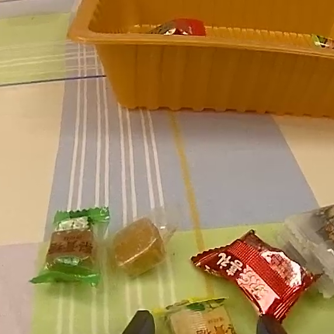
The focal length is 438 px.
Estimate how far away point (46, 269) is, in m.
0.18
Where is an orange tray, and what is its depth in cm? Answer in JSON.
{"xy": [266, 80], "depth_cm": 27.3}
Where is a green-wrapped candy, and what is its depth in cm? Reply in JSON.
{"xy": [71, 247], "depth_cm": 18.2}
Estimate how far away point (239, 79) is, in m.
0.27
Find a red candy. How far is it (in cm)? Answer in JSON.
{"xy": [255, 272], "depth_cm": 18.1}
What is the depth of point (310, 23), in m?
0.41
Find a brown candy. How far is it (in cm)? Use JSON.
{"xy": [137, 247], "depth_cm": 18.7}
